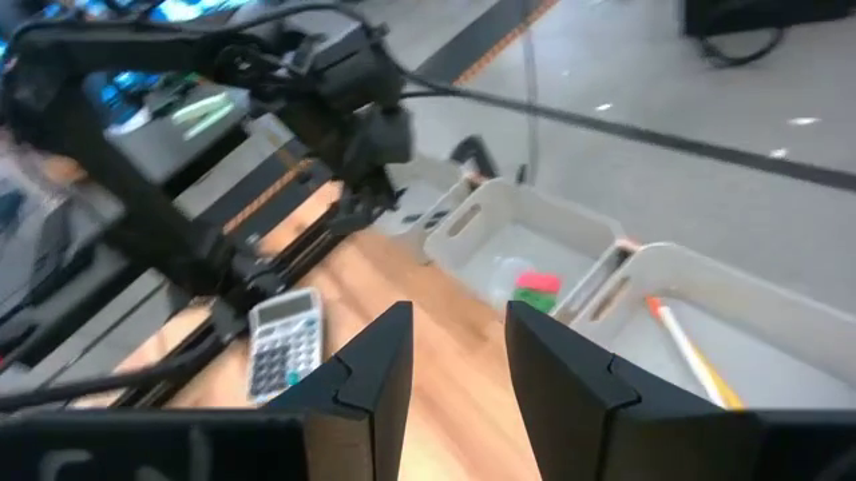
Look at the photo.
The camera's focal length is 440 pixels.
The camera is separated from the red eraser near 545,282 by 51.8 cm.
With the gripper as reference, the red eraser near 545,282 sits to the right.
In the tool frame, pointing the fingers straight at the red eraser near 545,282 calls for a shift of 13.2 cm right and 16.9 cm down.
